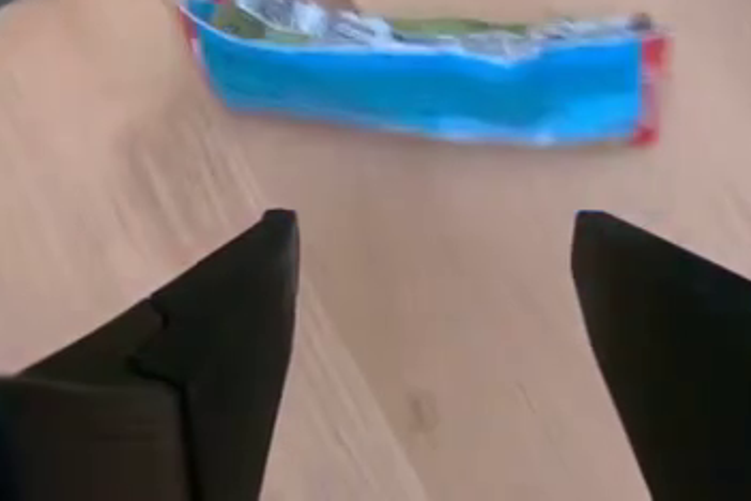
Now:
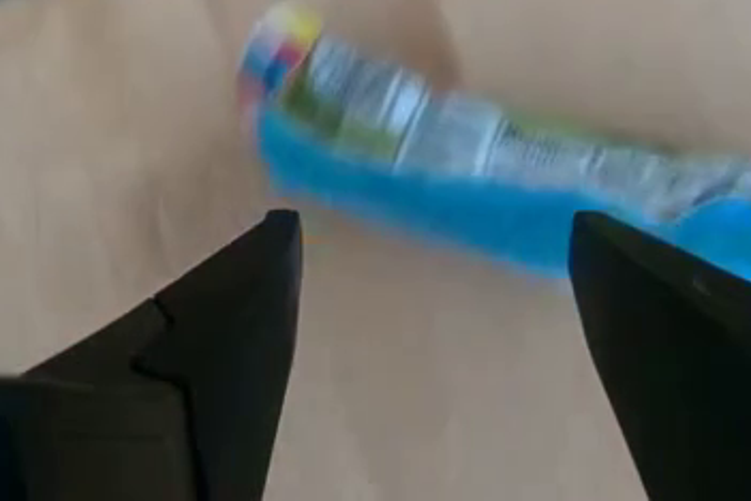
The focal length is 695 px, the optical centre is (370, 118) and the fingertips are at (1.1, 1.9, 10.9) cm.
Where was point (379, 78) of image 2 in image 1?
out of view
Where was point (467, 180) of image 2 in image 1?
[363, 57]
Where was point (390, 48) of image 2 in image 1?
out of view
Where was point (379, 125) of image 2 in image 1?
[293, 27]
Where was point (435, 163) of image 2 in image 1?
[337, 44]
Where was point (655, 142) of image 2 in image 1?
[508, 25]
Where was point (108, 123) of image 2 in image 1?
[93, 89]
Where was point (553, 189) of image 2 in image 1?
[428, 55]
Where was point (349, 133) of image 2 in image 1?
[271, 35]
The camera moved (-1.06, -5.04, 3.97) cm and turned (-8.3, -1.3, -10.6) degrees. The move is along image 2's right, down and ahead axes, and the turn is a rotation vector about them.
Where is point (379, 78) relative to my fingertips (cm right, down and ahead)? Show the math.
Same point in image 1: out of view, so can't triangulate
Depth ≈ 13.1 cm
Right of the camera = (x - centre x) * depth / focal length = (379 - 370) * 13.1 / 695 = 0.2 cm
Down from the camera = (y - centre y) * depth / focal length = (78 - 118) * 13.1 / 695 = -0.8 cm
From the fingertips = (right, down, depth) - fingertips = (0.2, -0.8, 13.1) - (1.1, 1.9, 10.9) = (-0.9, -2.7, 2.2) cm
Between the fingers? no
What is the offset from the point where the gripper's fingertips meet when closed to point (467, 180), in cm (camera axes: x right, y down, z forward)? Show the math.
Same point in image 1: (363, 57)
Lens distortion: small
With the camera's turn undone = (363, 57) rotated by (8.3, 1.3, 10.6) degrees = (400, -45)
Parallax in y = -45 - 180 = -225 px
Pixels from centre = -45 - 118 = -163 px
Depth = (focal length * move down - pixels from centre * move ahead) / parallax = (695 * (-5.04) - (-163) * 3.97) / (-225) = (-3502.8 - (-647.11)) / (-225) = -2855.69 / (-225) = 12.7 cm
Right of the camera = (x - centre x) * depth / focal length = (467 - 370) * 12.7 / 695 = 1.8 cm
Down from the camera = (y - centre y) * depth / focal length = (180 - 118) * 12.7 / 695 = 1.1 cm
From the fingertips = (right, down, depth) - fingertips = (1.8, 1.1, 12.7) - (1.1, 1.9, 10.9) = (0.7, -0.8, 1.8) cm
Between the fingers? no
